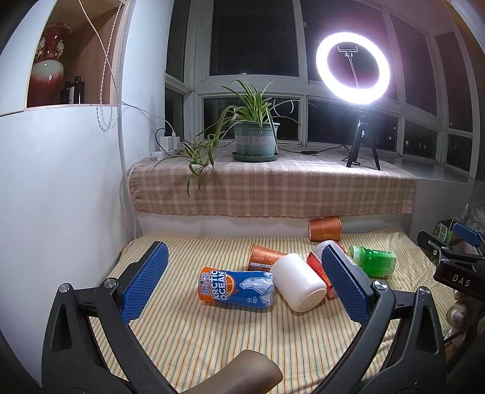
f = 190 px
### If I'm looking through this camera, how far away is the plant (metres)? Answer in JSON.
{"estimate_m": 0.506}

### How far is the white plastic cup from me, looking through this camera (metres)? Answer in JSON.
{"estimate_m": 0.260}

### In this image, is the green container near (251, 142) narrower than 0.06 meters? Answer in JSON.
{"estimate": false}

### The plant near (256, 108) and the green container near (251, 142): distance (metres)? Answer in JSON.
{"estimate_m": 0.104}

